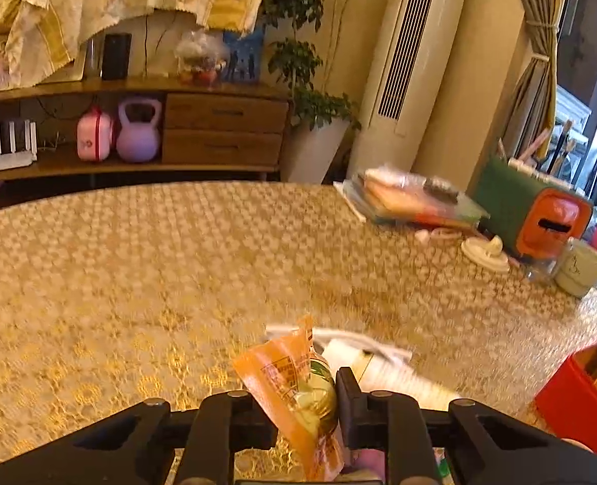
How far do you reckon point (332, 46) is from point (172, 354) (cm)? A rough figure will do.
169 cm
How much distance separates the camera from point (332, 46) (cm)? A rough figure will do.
161 cm
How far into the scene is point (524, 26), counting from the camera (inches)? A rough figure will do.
50 in
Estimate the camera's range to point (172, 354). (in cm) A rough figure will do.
28 cm
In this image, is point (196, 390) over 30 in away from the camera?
No
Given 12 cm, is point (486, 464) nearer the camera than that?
Yes
